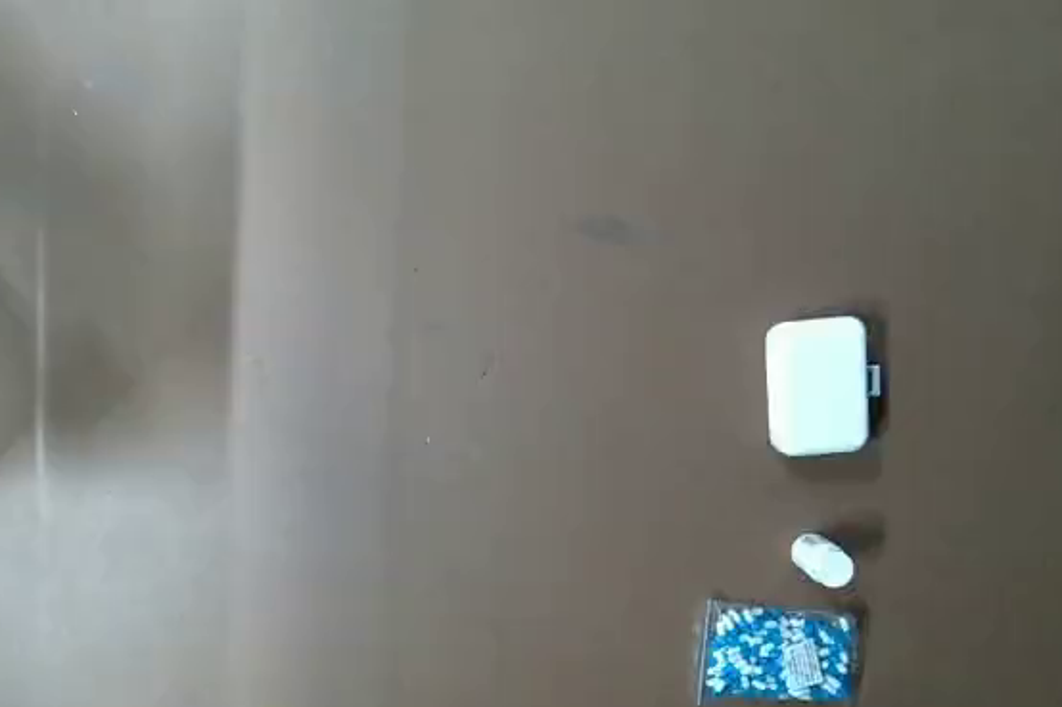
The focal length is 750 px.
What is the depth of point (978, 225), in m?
0.60
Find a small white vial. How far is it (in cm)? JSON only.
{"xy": [817, 556], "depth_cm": 60.4}
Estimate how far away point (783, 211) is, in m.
0.60
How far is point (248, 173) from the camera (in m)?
0.60
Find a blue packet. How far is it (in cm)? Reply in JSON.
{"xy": [765, 652], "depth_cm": 64.8}
